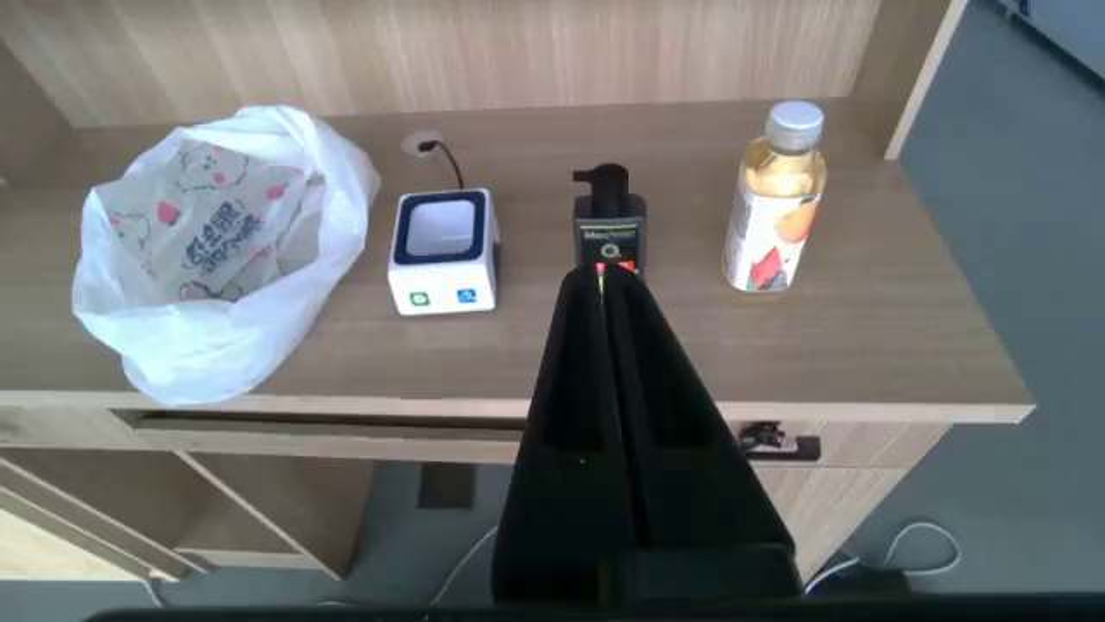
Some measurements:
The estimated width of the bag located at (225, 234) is 304 mm.
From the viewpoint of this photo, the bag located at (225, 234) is 629 mm away.
